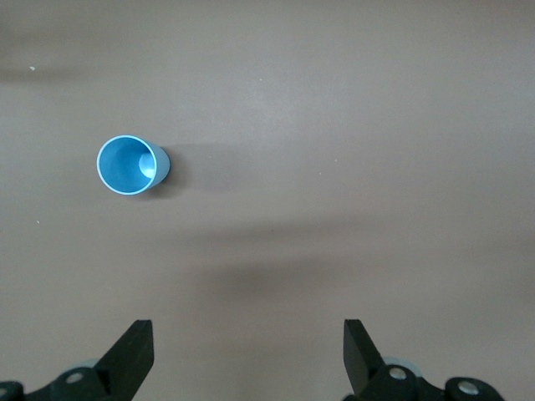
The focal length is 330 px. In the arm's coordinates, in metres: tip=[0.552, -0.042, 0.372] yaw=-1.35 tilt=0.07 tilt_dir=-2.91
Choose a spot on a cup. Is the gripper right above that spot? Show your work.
Cup: at (132, 164)
Going straight down, the gripper lands at: (263, 204)
Offset right in the image: about -0.206 m
Offset up in the image: about 0.071 m
Image right, in the arm's axes = (cos(yaw), sin(yaw)) = (cos(-1.35), sin(-1.35)) = (0.219, -0.976)
Image up, in the arm's axes = (-sin(yaw), cos(yaw)) = (0.976, 0.219)
Move = offset right * image right + offset up * image up = -0.206 * (0.219, -0.976) + 0.071 * (0.976, 0.219) = (0.024, 0.217) m
Goal = tip + move = (0.552, -0.042) + (0.024, 0.217) = (0.576, 0.175) m
Length of the move = sqrt(0.024^2 + 0.217^2) = 0.218 m
Lined up (within 0.02 m)? 0.218 >= 0.02, so no
